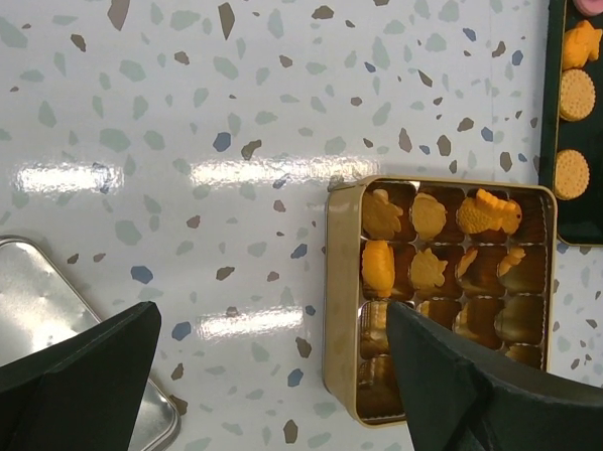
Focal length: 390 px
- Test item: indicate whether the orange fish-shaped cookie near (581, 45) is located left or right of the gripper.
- Right
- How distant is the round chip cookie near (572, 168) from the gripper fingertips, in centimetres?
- 37.1 centimetres
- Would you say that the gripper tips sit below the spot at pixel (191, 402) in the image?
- No
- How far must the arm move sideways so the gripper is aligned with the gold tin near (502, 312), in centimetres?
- 18.4 centimetres right
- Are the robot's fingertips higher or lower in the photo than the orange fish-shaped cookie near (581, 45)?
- Lower
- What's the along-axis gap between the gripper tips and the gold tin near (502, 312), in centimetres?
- 9.3 centimetres
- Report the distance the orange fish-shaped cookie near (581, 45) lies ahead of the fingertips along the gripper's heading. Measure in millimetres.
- 300 millimetres
